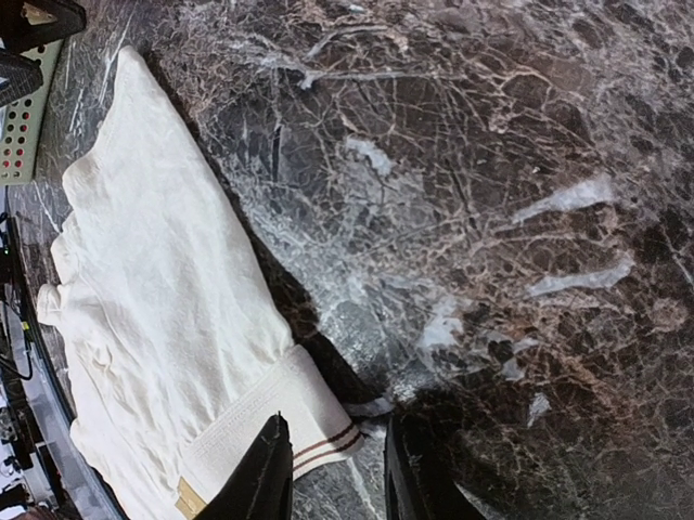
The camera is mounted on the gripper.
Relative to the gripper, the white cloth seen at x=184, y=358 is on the left.
